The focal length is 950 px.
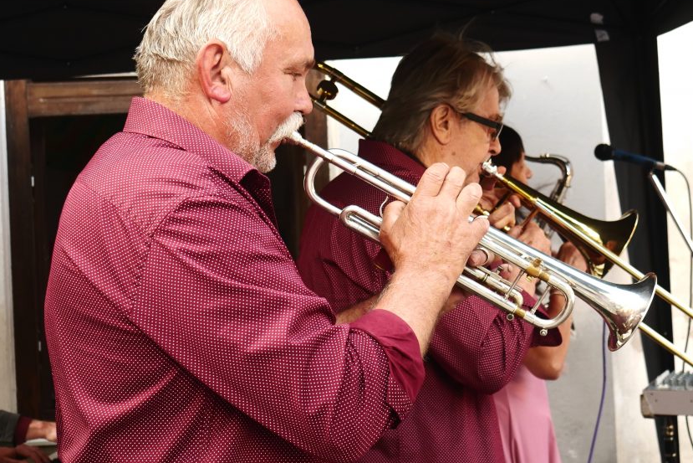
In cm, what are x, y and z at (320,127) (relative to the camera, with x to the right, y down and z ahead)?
(-15, -60, 548)

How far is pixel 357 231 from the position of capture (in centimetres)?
189

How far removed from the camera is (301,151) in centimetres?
581

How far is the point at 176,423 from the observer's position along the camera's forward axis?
1396mm

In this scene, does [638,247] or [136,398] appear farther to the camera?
[638,247]

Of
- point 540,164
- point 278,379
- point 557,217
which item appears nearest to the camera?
point 278,379

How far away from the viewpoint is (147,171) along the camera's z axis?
4.60 ft

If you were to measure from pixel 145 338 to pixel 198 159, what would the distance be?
284 millimetres

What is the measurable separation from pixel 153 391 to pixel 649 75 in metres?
2.94

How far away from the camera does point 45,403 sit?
19.7ft

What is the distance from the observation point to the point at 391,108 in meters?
2.60

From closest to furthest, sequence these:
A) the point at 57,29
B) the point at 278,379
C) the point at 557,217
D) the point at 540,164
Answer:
the point at 278,379, the point at 557,217, the point at 57,29, the point at 540,164

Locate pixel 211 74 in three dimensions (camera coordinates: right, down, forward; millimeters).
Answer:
(-221, -257, 1556)

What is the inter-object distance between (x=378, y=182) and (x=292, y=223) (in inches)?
161

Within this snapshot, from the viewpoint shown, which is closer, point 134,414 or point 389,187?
point 134,414

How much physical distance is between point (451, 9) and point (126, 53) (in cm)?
131

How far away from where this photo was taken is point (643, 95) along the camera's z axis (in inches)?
150

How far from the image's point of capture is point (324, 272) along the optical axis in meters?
2.30

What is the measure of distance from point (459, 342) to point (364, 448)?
33.3 inches

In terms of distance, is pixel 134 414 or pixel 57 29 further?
pixel 57 29

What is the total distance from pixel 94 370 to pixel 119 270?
0.54 feet

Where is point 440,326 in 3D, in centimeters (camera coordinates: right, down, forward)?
(22, 22, 221)

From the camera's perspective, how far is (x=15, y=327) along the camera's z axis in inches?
224
